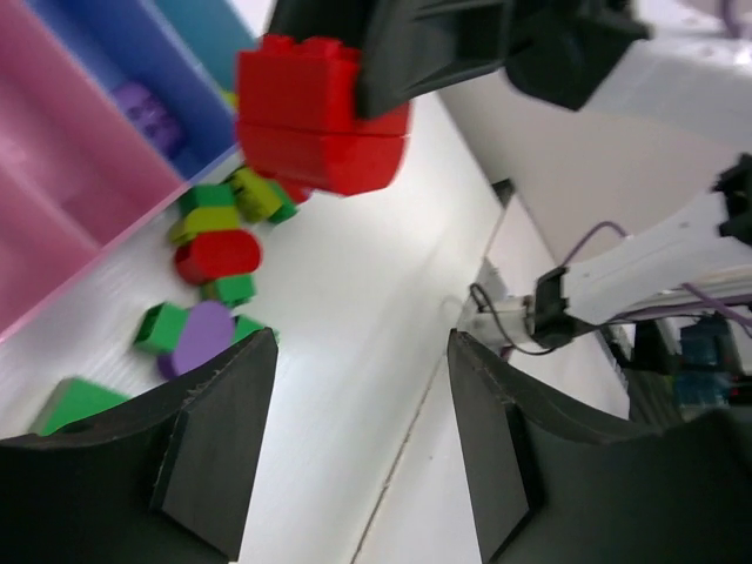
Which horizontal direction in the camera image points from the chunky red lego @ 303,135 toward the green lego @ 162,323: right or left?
Left
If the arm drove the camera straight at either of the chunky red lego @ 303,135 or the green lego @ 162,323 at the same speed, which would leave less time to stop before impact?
The chunky red lego
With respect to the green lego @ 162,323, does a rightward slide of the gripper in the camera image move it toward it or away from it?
Away from it
